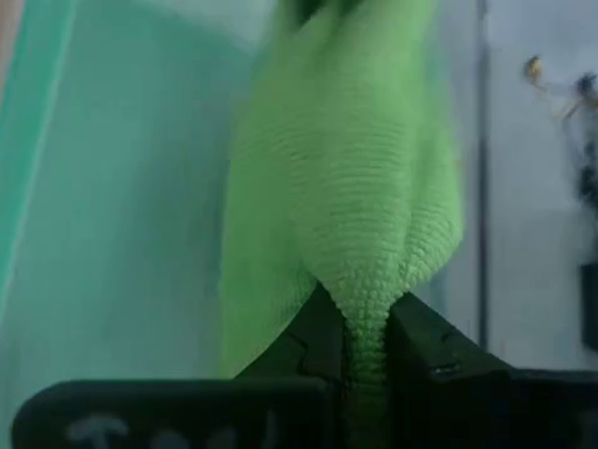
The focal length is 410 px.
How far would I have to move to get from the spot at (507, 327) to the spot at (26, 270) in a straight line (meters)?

1.940 meters

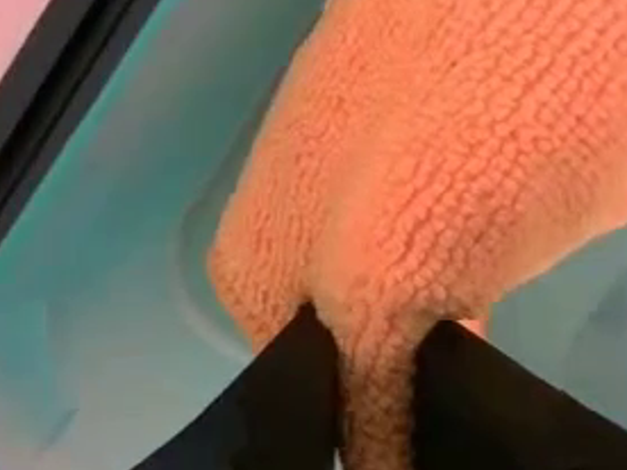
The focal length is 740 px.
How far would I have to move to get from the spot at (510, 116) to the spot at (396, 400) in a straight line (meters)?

0.041 meters

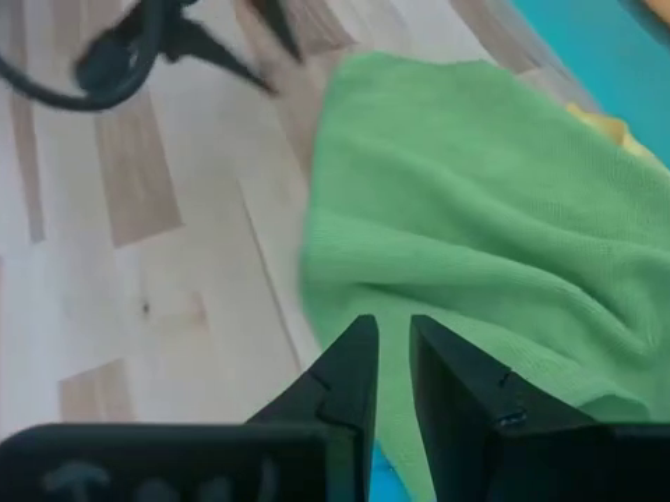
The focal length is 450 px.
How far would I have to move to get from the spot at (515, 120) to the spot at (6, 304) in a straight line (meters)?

0.350 meters

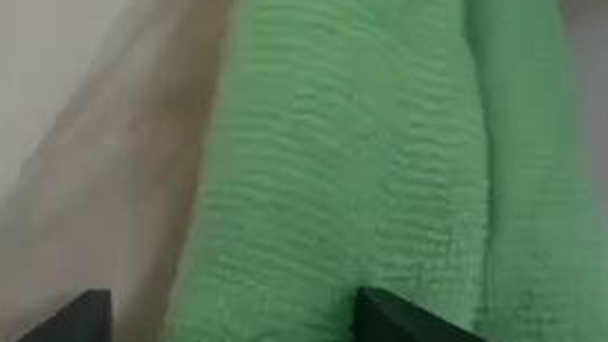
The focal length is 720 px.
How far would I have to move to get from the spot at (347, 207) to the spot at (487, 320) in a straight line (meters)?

0.036 meters

